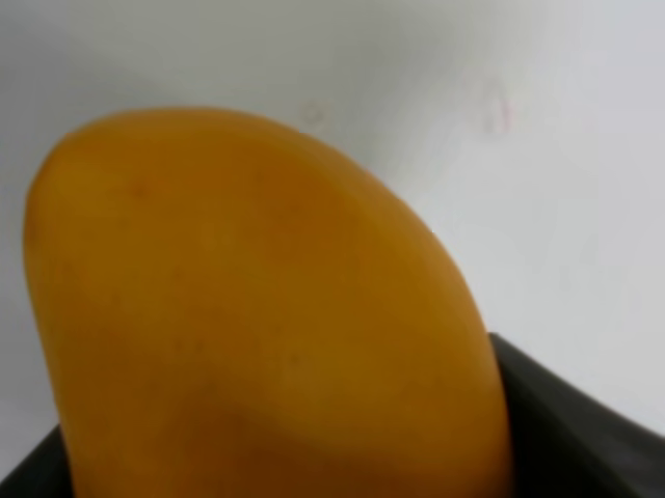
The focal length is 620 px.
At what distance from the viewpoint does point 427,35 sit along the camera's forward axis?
0.538 ft

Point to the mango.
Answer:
(260,312)

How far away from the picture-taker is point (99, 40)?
0.163 meters

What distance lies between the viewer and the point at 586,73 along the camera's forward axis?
0.167 meters

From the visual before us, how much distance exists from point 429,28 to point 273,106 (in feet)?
0.149

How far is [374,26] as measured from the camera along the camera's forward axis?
16.3 centimetres

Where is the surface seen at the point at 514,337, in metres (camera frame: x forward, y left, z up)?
(0.187, -0.055, -0.026)

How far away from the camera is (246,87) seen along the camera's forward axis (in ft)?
0.545

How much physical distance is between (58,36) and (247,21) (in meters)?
0.049

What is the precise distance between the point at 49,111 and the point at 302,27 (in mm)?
70

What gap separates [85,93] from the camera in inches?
6.54

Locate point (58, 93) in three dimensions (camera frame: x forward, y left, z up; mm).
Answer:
(166, 71, 42)

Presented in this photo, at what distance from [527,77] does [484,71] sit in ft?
0.038

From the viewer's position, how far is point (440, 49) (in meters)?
0.165

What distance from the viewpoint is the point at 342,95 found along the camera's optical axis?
0.168 m
